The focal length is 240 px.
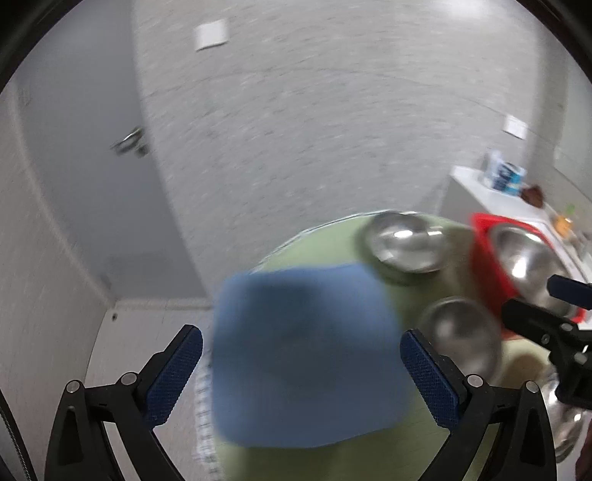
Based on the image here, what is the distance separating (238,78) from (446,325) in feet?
2.05

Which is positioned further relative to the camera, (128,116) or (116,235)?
(116,235)

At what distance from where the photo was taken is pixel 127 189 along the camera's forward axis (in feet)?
2.24

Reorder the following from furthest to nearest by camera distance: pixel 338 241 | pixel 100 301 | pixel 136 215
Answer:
1. pixel 100 301
2. pixel 136 215
3. pixel 338 241

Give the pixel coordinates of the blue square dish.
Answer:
(307, 354)

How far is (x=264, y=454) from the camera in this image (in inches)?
5.79

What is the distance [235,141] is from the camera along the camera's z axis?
0.57 meters

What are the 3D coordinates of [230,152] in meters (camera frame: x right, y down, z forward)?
(-0.172, -0.235, 0.586)

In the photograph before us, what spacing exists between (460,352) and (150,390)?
11.34 inches

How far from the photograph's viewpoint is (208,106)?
50.0 cm

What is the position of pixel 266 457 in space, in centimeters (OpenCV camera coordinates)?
(-2.8, 19.3, 14.4)

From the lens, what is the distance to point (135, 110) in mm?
508

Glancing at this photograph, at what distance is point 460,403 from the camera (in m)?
0.04

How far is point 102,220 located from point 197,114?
669mm

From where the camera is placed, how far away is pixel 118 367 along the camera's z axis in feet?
3.21

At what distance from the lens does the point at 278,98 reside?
19.63 inches

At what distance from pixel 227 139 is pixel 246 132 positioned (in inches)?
2.17

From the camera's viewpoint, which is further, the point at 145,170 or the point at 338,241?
the point at 145,170
